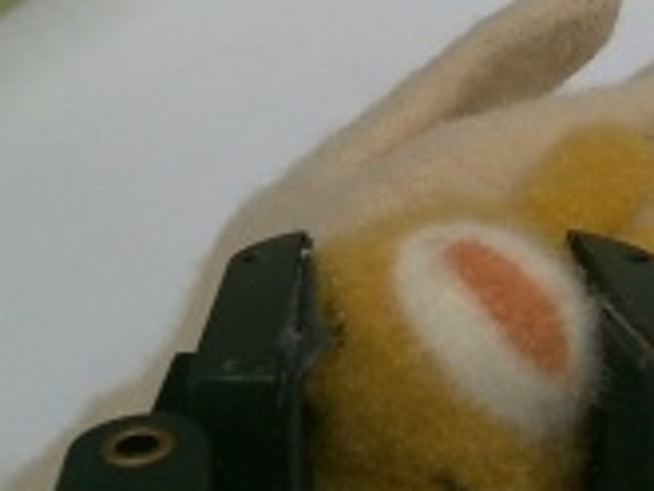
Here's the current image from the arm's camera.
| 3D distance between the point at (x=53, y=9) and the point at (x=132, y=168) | 100 mm |
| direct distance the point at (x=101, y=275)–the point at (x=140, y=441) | 204 mm |
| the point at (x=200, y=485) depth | 65 mm |
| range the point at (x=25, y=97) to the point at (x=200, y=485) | 286 mm |
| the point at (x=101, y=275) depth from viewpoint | 267 mm |
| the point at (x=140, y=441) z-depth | 71 mm |
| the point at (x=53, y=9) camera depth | 352 mm |
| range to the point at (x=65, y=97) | 319 mm |
